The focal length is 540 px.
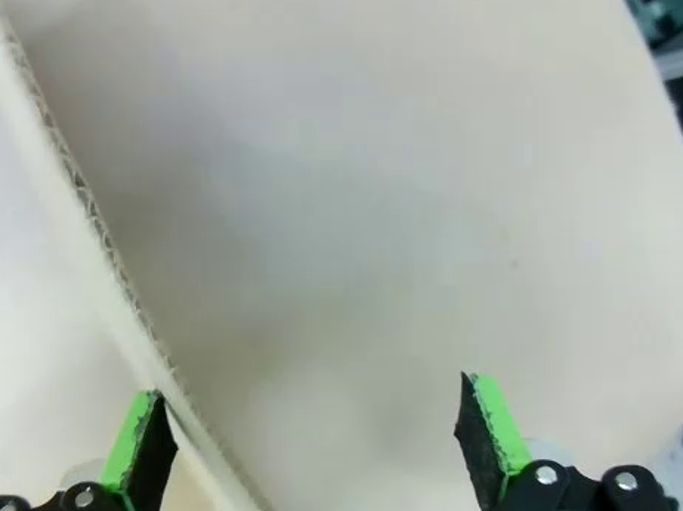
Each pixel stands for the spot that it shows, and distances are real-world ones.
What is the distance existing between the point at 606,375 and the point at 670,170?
0.611ft

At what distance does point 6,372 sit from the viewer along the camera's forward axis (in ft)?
0.910

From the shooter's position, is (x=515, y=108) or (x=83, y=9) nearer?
(x=83, y=9)

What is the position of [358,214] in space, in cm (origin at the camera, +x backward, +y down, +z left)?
(-33.3, -2.5, -1.1)

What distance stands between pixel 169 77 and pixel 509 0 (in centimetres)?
24.6

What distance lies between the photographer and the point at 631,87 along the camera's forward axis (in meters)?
0.391

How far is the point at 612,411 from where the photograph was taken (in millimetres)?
410

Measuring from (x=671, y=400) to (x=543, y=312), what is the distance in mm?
201

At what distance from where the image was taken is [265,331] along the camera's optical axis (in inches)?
12.68

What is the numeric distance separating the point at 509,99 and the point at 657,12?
1.189 metres

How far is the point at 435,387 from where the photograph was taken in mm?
357

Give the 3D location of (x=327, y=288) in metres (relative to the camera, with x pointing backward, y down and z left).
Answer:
(-0.331, 0.020, 0.008)

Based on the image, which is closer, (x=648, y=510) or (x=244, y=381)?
(x=648, y=510)

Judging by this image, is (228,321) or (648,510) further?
(228,321)

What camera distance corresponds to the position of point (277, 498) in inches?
13.10

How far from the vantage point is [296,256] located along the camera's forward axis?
1.062ft

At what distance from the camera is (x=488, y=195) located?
0.357m

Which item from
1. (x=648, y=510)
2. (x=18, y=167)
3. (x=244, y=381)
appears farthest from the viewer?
(x=244, y=381)

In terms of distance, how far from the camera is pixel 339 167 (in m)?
0.327

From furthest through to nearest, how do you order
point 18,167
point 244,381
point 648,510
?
point 244,381
point 18,167
point 648,510

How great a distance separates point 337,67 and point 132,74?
0.410 feet

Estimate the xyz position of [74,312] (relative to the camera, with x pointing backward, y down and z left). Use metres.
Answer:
(-0.288, 0.033, 0.156)

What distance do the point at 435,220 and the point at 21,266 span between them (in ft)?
0.851
